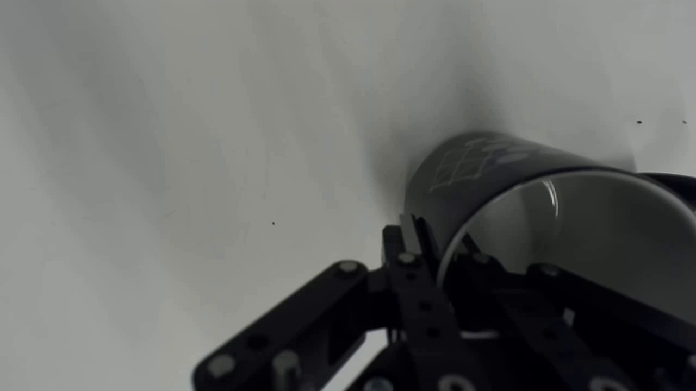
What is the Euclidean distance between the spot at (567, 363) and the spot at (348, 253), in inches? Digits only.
7.0

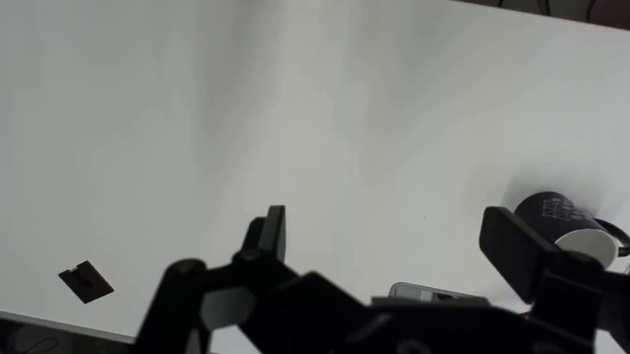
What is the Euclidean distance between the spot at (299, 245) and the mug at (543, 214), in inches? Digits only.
14.3

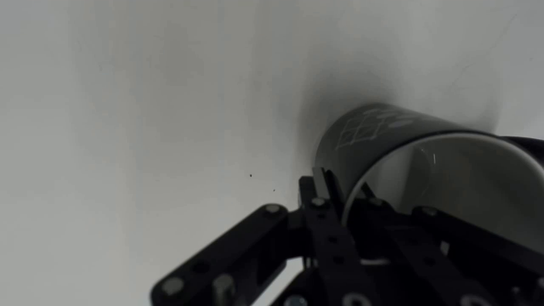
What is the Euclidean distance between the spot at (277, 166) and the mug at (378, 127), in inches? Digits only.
3.7

